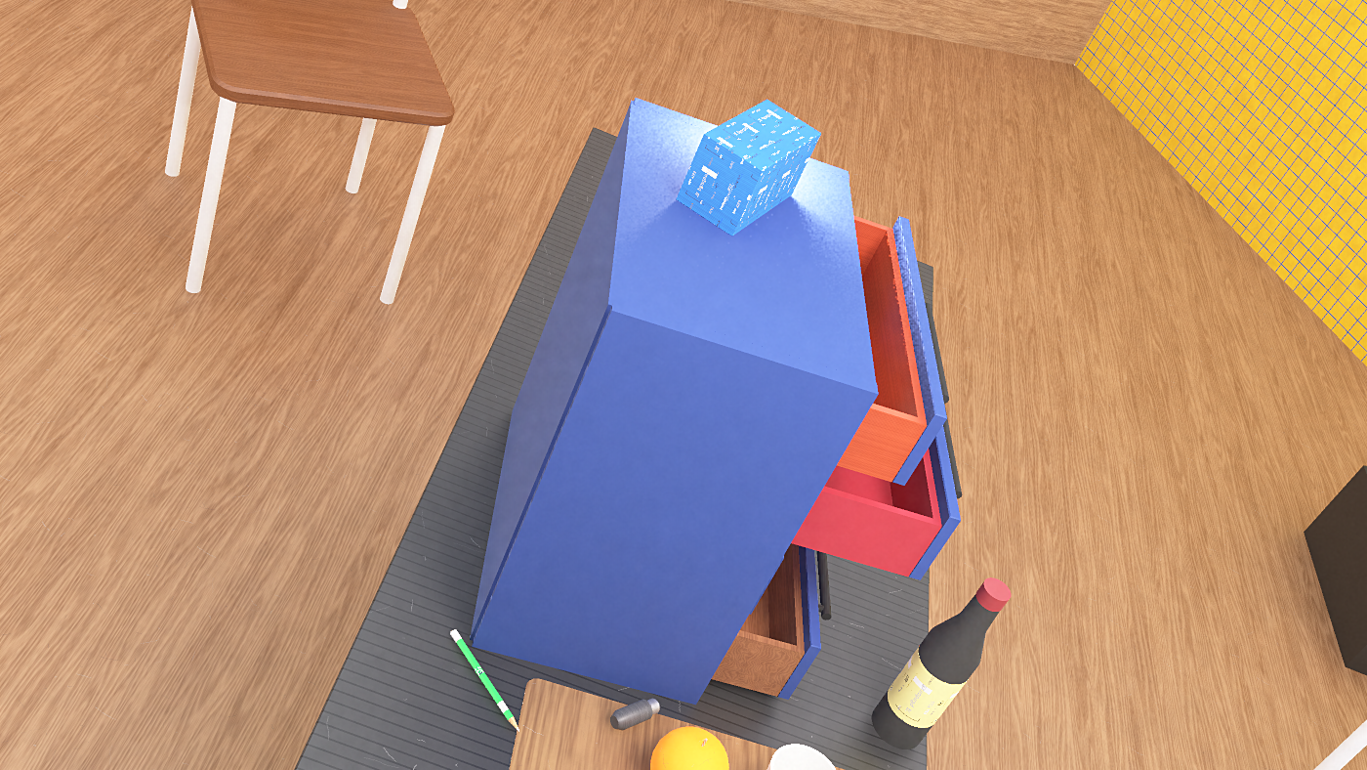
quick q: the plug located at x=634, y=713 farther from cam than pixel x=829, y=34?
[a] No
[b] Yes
a
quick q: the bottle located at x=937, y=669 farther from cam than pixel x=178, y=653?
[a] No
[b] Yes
a
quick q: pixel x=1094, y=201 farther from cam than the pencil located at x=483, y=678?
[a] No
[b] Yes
b
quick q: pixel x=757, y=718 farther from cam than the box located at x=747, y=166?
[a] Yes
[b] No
a
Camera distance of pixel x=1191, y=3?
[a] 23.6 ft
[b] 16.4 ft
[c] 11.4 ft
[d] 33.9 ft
b
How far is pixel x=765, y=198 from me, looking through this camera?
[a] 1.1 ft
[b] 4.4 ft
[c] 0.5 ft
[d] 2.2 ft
b
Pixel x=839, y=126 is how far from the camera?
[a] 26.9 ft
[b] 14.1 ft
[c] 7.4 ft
b
